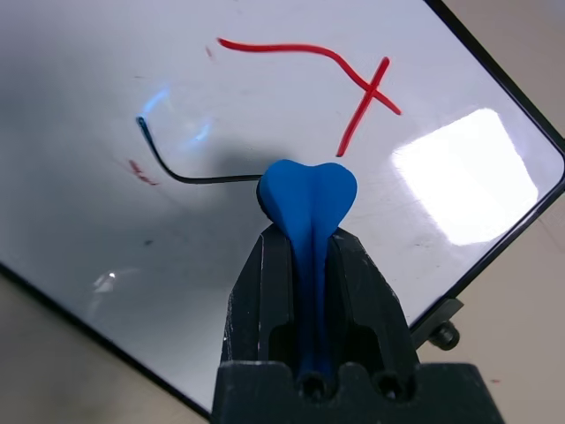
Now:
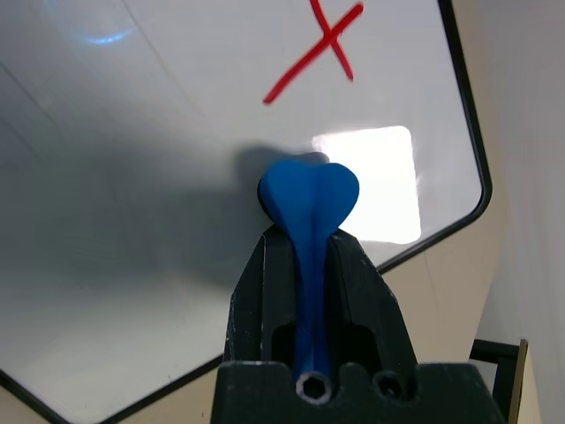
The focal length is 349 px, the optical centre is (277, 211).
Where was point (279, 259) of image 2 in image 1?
on the gripper
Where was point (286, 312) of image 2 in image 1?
on the gripper
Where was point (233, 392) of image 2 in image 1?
on the gripper
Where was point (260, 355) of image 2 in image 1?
on the gripper
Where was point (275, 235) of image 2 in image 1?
on the gripper
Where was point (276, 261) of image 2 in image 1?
on the gripper
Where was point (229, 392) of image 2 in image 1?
on the gripper
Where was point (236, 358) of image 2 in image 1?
on the gripper
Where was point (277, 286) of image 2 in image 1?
on the gripper
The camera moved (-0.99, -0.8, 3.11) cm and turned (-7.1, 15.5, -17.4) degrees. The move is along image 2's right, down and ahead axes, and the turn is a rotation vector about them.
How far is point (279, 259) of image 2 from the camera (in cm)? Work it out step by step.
Match in image 1: it moves with the camera, so can't triangulate
Depth ~ 9.5 cm
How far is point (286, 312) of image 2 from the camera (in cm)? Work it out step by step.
Match in image 1: it moves with the camera, so can't triangulate
Depth ~ 8.0 cm
